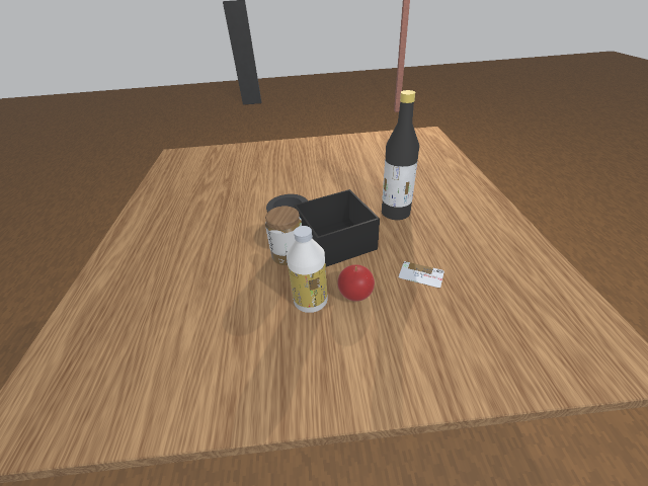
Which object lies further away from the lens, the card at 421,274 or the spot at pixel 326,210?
spot at pixel 326,210
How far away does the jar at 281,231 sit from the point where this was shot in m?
0.686
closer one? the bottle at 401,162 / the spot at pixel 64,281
bottle at 401,162
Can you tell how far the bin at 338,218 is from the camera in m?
0.857
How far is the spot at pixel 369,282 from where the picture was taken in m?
0.626
